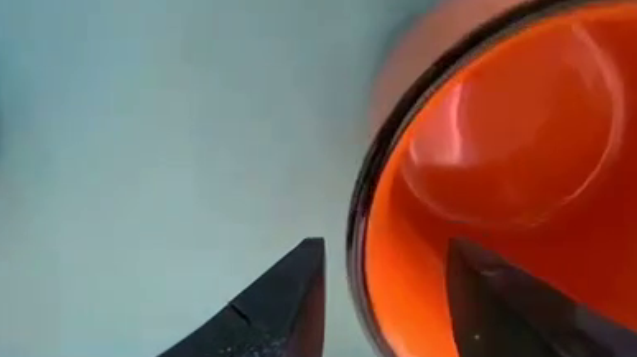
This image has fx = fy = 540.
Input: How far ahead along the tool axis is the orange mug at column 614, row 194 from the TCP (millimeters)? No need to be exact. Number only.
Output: 75
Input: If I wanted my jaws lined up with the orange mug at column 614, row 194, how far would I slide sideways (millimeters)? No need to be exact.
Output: right 81
